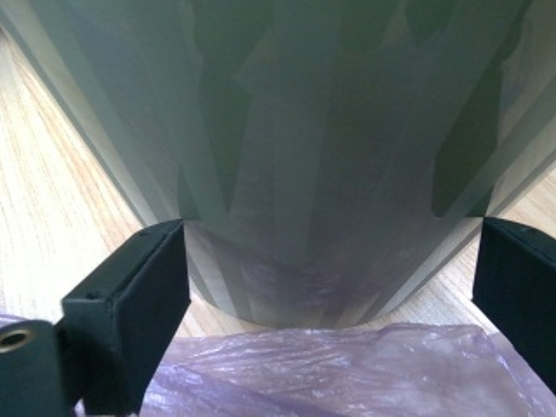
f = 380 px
[INFO] sensor-to-point (160, 160) distance: 8.2 cm
[INFO] point (122, 96) or point (374, 320) farther away: Point (374, 320)
[INFO] spatial distance point (256, 223) to point (160, 160): 2.6 cm
[INFO] far object point (256, 223) vs point (459, 379): Point (459, 379)
[INFO] point (329, 322) depth: 15.2 cm
[INFO] Distance (point (374, 320), point (297, 244)): 8.6 cm
[INFO] point (297, 244) range from camera: 9.6 cm
[INFO] straight-line distance point (122, 96) to point (329, 322): 11.6 cm
